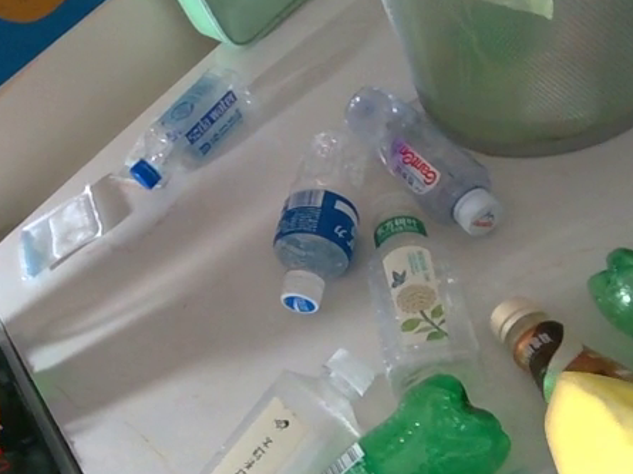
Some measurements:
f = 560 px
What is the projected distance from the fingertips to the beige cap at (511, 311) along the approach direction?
215 millimeters
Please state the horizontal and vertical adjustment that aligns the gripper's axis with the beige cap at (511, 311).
153 millimeters to the right, 150 millimeters down
